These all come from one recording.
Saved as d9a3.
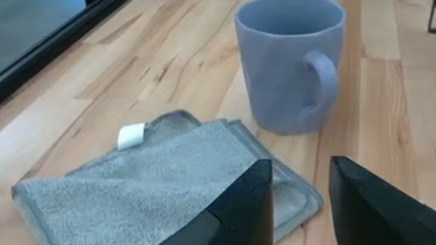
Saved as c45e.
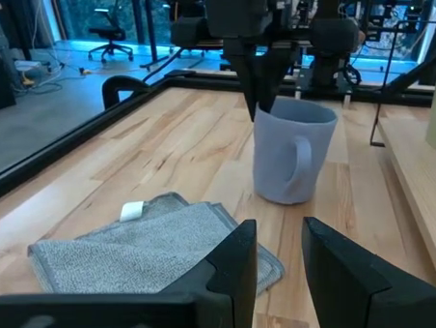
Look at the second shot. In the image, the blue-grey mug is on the right.
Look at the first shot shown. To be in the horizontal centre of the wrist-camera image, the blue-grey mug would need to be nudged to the left.
